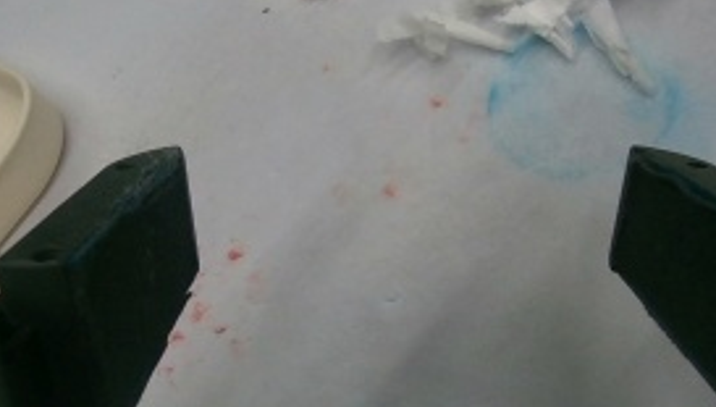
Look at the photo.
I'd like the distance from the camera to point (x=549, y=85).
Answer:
14.8 centimetres.
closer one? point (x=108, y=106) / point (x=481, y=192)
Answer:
That's point (x=481, y=192).
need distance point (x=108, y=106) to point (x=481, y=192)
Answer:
About 14.6 centimetres apart.
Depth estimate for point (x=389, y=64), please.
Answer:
Maybe 17.3 centimetres.
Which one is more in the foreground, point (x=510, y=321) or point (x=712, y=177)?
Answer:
Going with point (x=712, y=177).
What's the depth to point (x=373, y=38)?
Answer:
18.1 centimetres.
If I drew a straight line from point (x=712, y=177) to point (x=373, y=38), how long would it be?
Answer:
That's roughly 11.8 centimetres.
